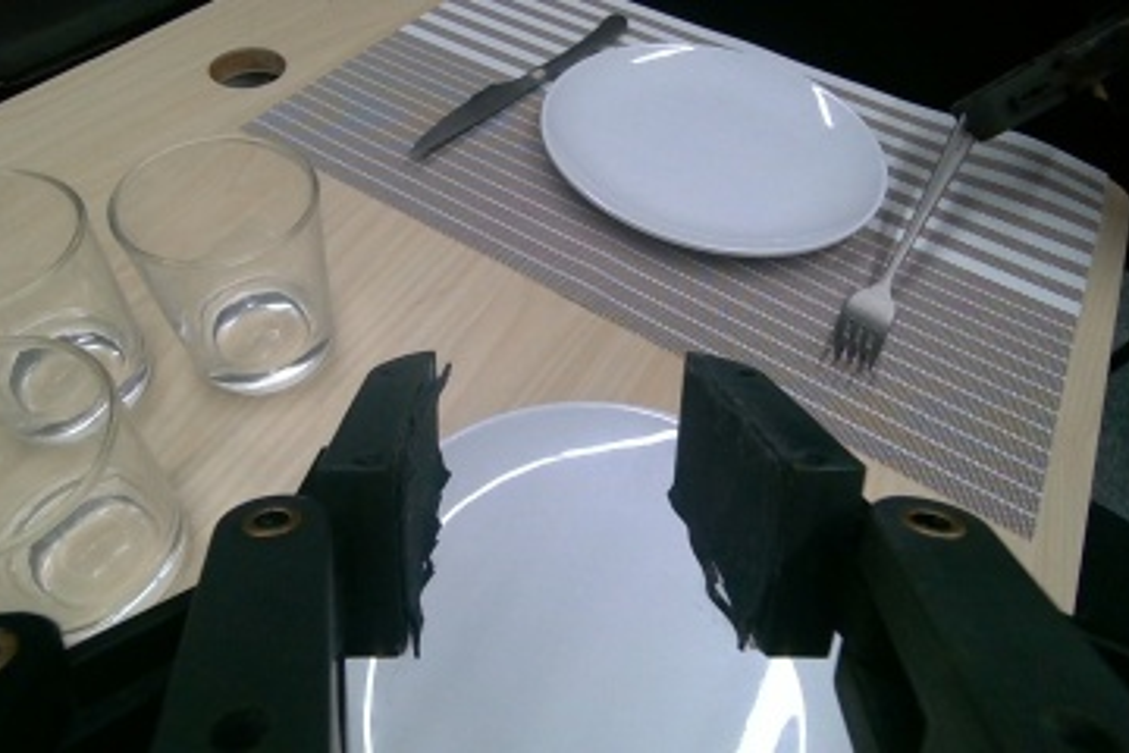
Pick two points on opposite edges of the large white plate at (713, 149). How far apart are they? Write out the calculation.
True span ≈ 19.8 cm
Edges: (543, 128), (886, 171)
Apparent span = √((886 − 543)² + (171 − 128)²) = 346 px
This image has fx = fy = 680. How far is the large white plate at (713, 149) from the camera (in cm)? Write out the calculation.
Distance from the camera = focal length × true span ÷ apparent span = 680 × 19.8 ÷ 346 = 38.9 cm
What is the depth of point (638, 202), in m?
0.373
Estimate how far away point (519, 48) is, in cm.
47.7
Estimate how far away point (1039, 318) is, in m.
0.352
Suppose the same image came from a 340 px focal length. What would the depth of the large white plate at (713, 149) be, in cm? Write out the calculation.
Distance from the camera = focal length × true span ÷ apparent span = 340 × 19.8 ÷ 346 = 19.5 cm
